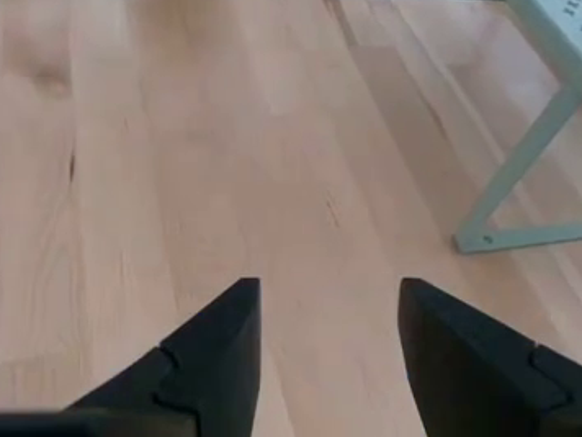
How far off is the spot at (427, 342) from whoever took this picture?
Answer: Estimated at 9.1cm.
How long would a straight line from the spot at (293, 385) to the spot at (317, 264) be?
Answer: 8.0cm
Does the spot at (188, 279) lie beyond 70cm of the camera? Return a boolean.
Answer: false
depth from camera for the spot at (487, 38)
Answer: Roughly 54.2cm.
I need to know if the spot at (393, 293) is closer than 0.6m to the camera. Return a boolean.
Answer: true
